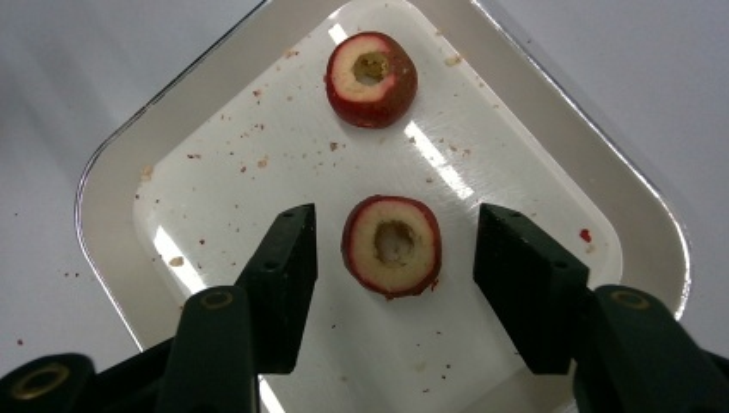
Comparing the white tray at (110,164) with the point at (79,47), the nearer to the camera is the white tray at (110,164).
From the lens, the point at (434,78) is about 12.7cm away.
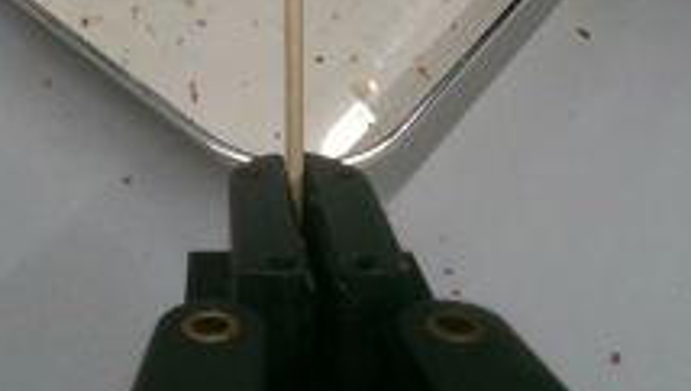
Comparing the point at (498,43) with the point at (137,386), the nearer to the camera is the point at (137,386).
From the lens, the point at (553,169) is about 17.5cm away.
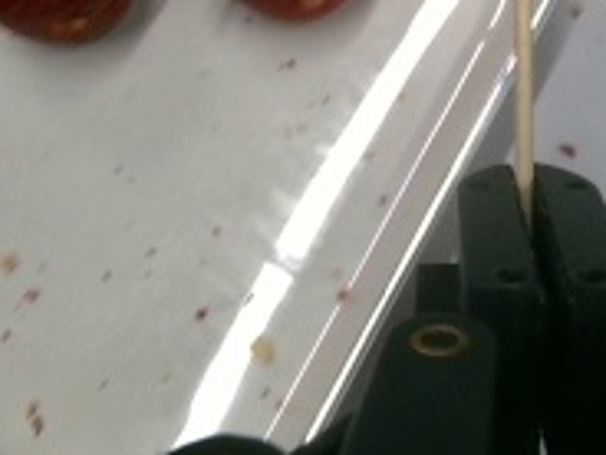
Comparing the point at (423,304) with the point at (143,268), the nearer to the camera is the point at (423,304).
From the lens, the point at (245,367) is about 13.2cm away.
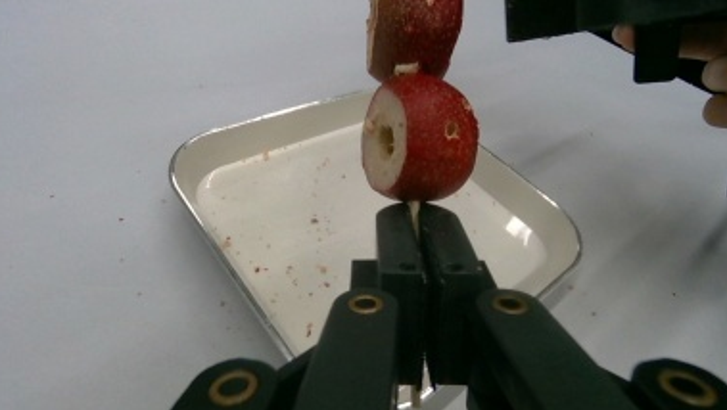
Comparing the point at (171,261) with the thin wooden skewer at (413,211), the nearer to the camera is the thin wooden skewer at (413,211).
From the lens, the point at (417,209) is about 10.0cm away.
